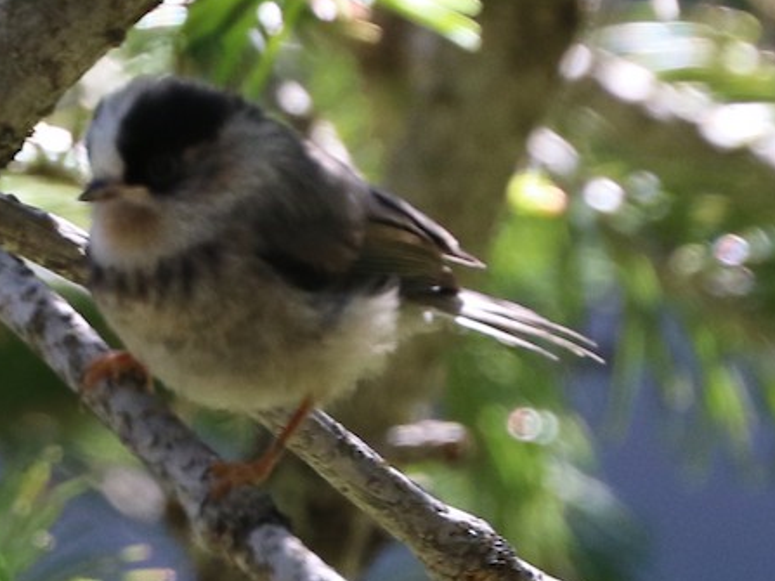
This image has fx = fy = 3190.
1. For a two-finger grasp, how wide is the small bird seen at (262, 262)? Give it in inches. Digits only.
2.2
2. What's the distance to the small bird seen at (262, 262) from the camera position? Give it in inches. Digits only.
20.3
